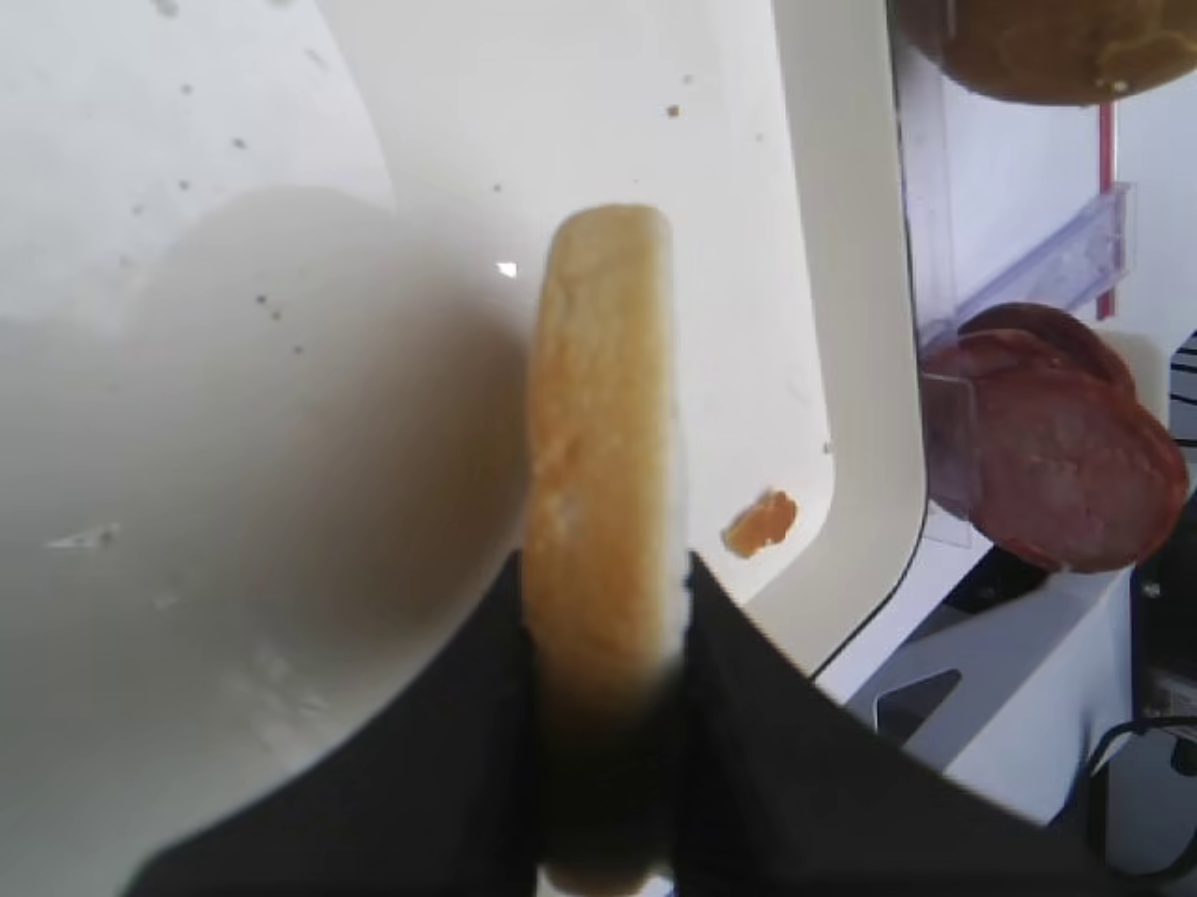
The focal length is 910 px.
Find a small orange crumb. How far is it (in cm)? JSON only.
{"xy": [767, 522], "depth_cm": 24.4}
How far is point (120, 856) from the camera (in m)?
0.147
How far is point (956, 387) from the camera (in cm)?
25.1
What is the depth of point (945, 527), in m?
0.274
